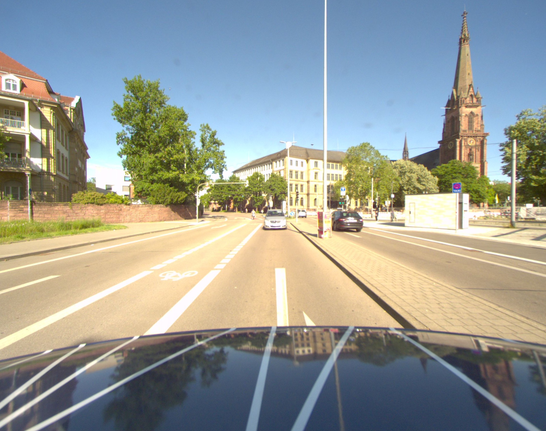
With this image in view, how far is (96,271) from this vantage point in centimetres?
678

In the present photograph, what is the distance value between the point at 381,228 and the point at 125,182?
84379 mm

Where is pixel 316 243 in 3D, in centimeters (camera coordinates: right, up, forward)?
(192, -123, 1013)

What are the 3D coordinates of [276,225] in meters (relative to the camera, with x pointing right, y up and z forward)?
(0.28, -0.72, 17.71)

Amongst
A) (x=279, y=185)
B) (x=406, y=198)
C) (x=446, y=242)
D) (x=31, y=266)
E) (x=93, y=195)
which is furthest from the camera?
(x=279, y=185)

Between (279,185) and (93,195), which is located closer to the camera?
(93,195)

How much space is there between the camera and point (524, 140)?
139 feet

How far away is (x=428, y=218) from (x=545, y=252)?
9.92m

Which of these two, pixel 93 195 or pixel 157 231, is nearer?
pixel 157 231

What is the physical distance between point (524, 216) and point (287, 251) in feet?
136

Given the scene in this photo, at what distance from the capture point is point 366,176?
61414 mm

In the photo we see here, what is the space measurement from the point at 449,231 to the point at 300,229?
11221mm

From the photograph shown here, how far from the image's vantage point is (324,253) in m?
7.88

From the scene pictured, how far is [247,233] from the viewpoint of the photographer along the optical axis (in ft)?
53.6

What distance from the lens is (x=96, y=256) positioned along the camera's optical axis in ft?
30.4

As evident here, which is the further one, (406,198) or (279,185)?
(279,185)

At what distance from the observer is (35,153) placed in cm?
2917

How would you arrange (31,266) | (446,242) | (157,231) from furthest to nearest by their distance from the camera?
(157,231) → (446,242) → (31,266)

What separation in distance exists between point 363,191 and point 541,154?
38859 mm

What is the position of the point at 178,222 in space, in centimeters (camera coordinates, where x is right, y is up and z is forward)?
(-1224, -92, 2980)

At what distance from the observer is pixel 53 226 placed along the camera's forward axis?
1516 cm

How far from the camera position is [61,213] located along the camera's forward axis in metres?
21.8

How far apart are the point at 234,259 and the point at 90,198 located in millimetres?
23384
